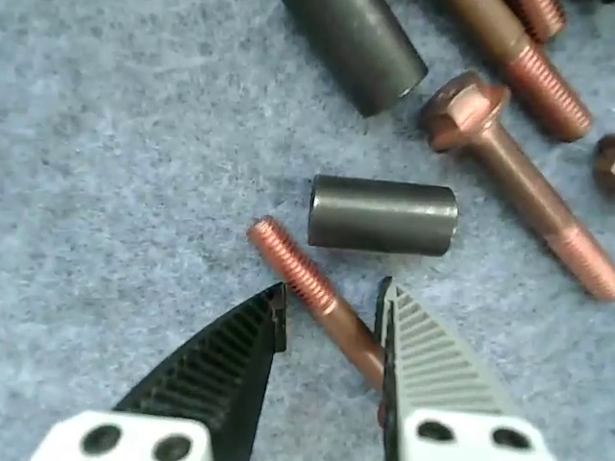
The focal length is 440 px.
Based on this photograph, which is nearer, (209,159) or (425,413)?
(425,413)

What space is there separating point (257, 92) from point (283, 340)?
63 mm

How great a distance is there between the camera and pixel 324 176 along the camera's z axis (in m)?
0.102

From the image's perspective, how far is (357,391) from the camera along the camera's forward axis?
5.03 inches

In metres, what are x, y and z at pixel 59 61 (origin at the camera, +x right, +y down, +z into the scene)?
(-0.056, -0.038, 0.101)

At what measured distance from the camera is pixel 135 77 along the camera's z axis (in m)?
0.102

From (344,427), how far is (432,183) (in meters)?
0.078

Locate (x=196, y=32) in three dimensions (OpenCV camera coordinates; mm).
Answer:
(-24, -44, 99)

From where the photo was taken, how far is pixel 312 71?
0.102 metres

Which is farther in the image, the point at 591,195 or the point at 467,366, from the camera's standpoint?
the point at 591,195

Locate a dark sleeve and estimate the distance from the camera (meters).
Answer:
[381, 216], 0.098 meters

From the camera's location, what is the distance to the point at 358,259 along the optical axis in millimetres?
116

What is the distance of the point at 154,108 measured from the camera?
0.104 m

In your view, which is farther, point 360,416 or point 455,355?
point 360,416

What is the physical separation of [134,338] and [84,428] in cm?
5.2

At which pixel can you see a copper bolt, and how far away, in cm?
[309,288], 10.4 cm

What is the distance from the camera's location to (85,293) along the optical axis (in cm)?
11.7

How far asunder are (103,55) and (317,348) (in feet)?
0.304

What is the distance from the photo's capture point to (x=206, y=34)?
0.100 meters
